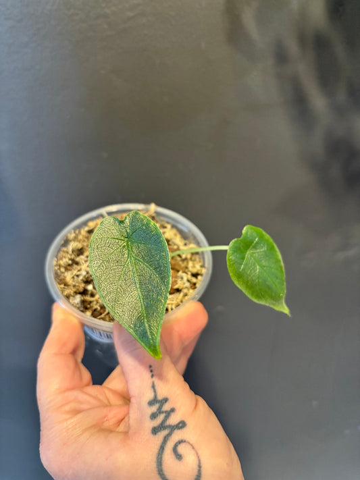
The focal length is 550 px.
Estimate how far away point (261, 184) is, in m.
0.35
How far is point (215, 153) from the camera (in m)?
0.36
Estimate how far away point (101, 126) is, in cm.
35.9
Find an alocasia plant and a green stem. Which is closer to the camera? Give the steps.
Alocasia plant: at (149, 272), depth ≈ 19.7 cm
Green stem: at (198, 250), depth ≈ 24.5 cm
Depths: 19.7 < 24.5
Closer: alocasia plant
